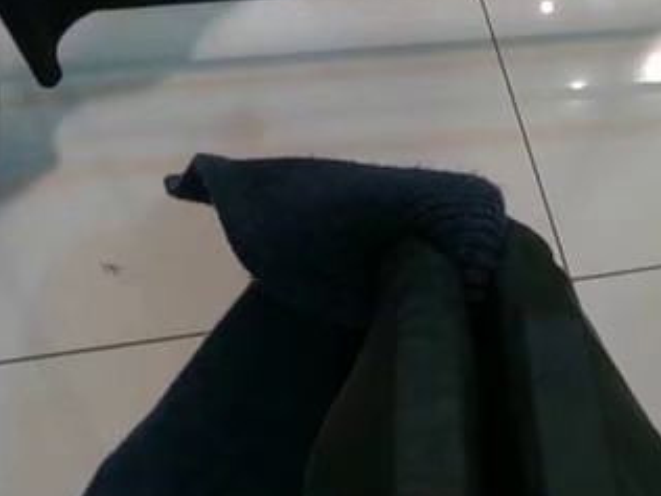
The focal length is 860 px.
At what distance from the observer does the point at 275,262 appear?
112 mm

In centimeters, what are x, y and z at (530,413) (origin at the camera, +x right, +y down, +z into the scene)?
(1.6, 1.3, 6.9)

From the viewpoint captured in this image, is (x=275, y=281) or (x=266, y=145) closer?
(x=275, y=281)

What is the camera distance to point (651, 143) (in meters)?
0.85

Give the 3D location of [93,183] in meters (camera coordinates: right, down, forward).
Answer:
(-0.213, -0.061, 0.786)

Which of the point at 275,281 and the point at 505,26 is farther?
the point at 505,26

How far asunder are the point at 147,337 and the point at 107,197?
13.8 centimetres

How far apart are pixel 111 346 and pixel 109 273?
0.06 m

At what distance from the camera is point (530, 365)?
0.07 meters

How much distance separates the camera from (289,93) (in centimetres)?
83.6

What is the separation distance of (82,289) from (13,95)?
0.21 m

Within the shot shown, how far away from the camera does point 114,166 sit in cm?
79.4

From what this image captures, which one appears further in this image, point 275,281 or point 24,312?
point 24,312

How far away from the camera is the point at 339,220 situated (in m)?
0.10

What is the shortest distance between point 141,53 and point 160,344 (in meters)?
0.30

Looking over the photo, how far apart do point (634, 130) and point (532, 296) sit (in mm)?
836

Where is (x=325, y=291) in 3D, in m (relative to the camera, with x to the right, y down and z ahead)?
(0.000, 0.005, 0.108)

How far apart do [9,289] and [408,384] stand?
2.382 feet

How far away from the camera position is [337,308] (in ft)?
0.36

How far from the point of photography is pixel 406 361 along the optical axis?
0.238 ft

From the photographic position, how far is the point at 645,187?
82.5 cm
